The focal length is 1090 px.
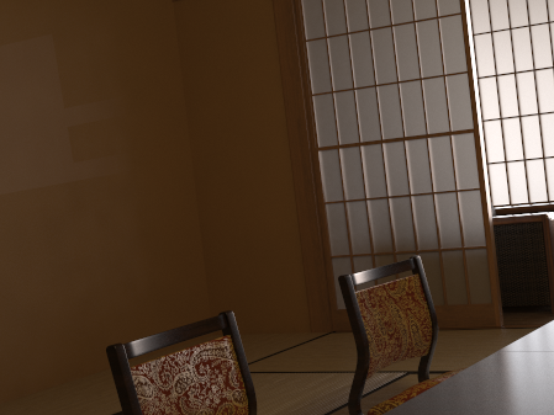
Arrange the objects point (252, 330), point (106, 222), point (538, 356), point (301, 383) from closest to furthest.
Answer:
point (538, 356) < point (301, 383) < point (106, 222) < point (252, 330)

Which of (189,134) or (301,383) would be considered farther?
(189,134)

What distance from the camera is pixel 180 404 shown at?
286 cm

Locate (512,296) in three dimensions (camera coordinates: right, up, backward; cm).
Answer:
(125, -47, -573)

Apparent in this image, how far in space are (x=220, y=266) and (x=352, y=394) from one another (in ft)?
9.08

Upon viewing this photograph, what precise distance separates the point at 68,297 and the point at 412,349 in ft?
7.26

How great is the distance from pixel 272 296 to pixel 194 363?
3237 mm

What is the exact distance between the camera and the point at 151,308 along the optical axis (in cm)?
601

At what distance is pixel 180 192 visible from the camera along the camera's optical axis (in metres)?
6.29

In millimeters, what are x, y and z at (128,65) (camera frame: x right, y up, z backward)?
(-792, 766, -6009)

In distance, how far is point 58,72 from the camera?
5.58 m

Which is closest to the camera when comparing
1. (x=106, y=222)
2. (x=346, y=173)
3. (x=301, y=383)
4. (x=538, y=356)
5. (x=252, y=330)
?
(x=538, y=356)

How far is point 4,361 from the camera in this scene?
17.0 feet

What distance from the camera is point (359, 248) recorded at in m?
9.68

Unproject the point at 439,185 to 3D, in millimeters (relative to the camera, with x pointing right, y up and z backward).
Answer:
(1362, 186, -9077)

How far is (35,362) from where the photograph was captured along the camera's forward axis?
17.4 feet

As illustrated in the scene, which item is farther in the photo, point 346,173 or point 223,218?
point 346,173

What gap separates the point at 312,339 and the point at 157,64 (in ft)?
5.81

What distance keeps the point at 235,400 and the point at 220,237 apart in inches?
132

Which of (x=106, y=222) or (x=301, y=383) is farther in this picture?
(x=106, y=222)

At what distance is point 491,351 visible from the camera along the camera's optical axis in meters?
4.82

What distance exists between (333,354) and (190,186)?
5.13 ft

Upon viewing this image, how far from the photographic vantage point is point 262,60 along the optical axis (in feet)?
19.9
